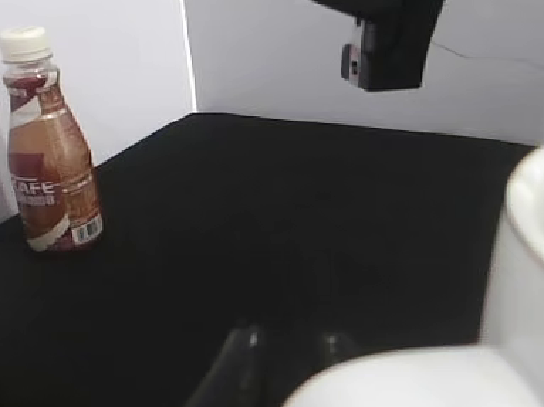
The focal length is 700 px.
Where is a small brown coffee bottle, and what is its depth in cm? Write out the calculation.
Pixel: (49, 149)
Edges: (28, 29), (64, 250)
Apparent span = sqrt((64 - 28)^2 + (250 - 29)^2) = 224 px
True span: about 15.9 cm
Depth = focal length * true span / apparent span = 700 * 15.9 / 224 = 49.7 cm
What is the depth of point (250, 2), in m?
0.756
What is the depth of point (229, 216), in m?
0.561
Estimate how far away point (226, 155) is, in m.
0.685
